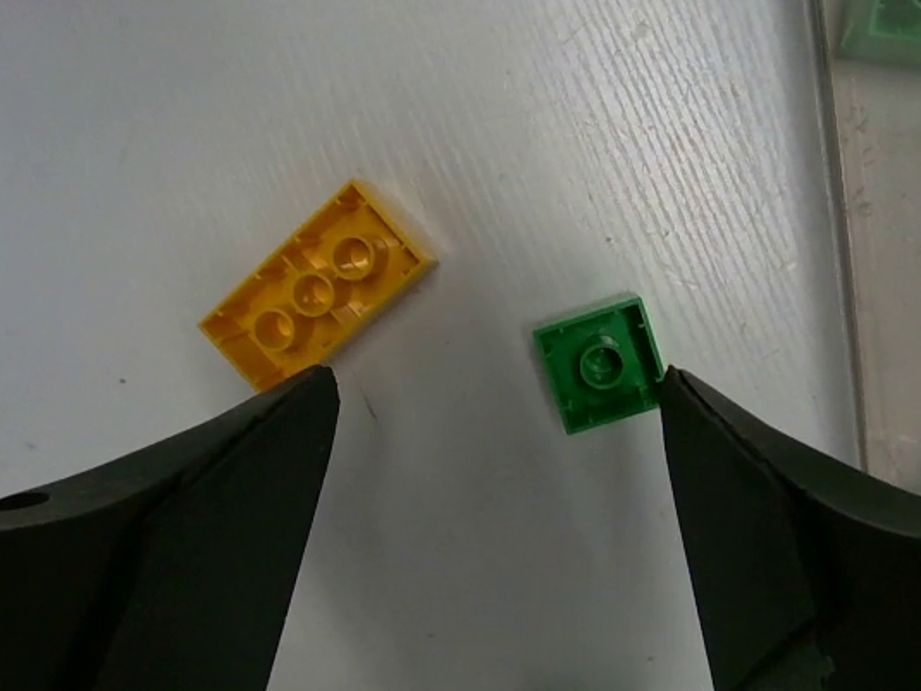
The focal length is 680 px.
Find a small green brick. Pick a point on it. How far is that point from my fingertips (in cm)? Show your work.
Where the fingertips would meet: pixel (497, 385), depth ≈ 14.9 cm
Small green brick: pixel (599, 355), depth ≈ 19.3 cm
Ahead = object depth − fingertip depth = 19.3 − 14.9 = 4.4 cm
Right of the fingertips ≈ 2.8 cm
Down from the fingertips ≈ -0.3 cm
Distance = √(ahead² + right² + down²) = √(4.4² + 2.8² + (-0.3)²) = 5.2 cm
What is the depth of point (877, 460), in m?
0.21
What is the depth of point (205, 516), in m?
0.09
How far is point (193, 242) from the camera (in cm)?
21.5
